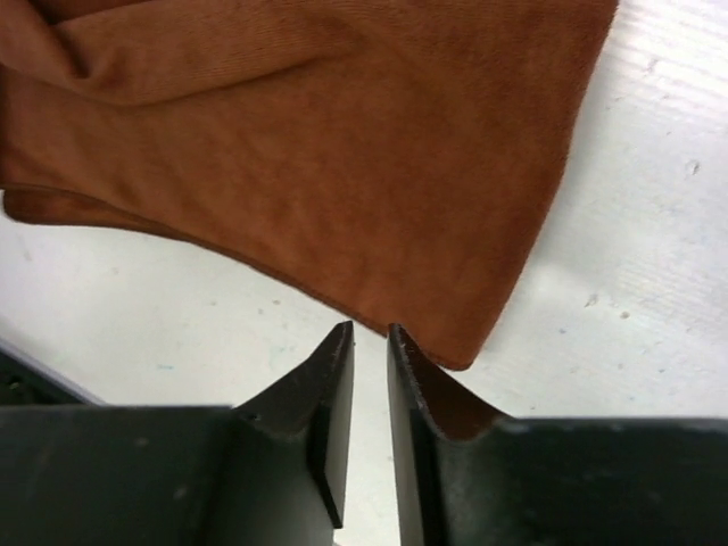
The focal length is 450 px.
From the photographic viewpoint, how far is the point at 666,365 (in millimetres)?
199

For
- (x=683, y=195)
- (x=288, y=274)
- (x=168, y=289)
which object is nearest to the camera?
(x=683, y=195)

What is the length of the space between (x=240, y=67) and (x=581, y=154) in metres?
0.153

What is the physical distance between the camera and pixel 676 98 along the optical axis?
0.161 metres

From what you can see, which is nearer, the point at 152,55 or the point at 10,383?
the point at 152,55

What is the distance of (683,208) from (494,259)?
0.249 feet

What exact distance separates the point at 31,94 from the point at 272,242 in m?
0.169

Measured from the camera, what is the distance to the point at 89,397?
40.4 centimetres

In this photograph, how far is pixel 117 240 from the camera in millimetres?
306

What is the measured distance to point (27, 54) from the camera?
0.748 ft

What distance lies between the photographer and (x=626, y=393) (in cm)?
21.1

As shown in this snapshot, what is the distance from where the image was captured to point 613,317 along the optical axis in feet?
0.656

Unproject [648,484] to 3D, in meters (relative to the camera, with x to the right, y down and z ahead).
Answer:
(0.019, 0.014, 0.031)

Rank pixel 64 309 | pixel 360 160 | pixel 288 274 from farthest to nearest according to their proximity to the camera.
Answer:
pixel 64 309
pixel 288 274
pixel 360 160

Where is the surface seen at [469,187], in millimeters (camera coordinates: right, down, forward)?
(42, -41, 197)

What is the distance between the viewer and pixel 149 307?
1.052 ft

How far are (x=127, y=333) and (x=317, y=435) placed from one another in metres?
0.335

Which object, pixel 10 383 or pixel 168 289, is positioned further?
pixel 10 383

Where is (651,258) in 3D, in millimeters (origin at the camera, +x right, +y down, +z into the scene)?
(116, -9, 184)

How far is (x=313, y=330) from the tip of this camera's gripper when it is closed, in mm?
126

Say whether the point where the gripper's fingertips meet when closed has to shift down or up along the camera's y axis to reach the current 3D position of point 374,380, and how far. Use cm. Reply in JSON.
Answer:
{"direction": "down", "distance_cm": 4.2}

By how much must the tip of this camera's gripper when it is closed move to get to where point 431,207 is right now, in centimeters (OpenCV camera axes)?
(2.9, -5.2, 5.8)

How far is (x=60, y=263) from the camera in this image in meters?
0.341

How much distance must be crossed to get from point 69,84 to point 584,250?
264mm

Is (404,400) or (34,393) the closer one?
(404,400)

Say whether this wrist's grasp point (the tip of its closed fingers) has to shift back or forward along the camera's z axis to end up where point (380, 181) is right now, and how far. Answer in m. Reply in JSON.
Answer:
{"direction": "forward", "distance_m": 0.061}

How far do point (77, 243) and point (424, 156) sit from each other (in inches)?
10.69
